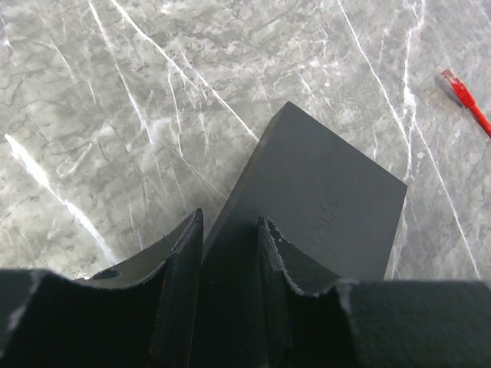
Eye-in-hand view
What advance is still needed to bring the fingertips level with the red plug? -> Roughly 16.9cm
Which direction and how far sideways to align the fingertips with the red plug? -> Right: 21.2cm
